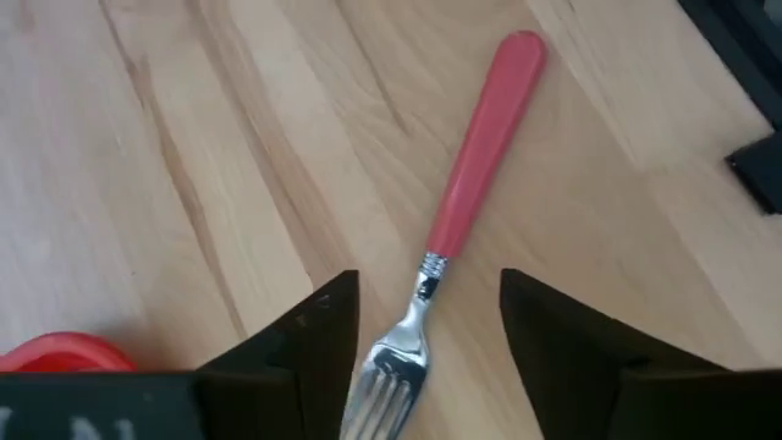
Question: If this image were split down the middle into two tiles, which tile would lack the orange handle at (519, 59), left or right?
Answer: left

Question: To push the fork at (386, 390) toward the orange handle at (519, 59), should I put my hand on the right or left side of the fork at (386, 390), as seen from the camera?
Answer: left

